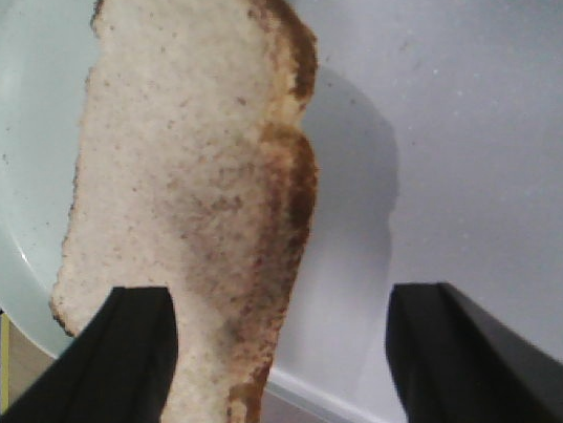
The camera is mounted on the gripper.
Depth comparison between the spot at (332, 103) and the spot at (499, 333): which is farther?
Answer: The spot at (332, 103).
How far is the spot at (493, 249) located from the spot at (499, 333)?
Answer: 2.4 in.
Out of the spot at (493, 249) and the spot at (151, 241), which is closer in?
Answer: The spot at (493, 249).
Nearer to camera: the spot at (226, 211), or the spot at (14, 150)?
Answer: The spot at (226, 211).
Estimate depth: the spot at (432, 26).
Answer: 5.6 in.
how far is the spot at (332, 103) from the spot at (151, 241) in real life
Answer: 2.9 in.
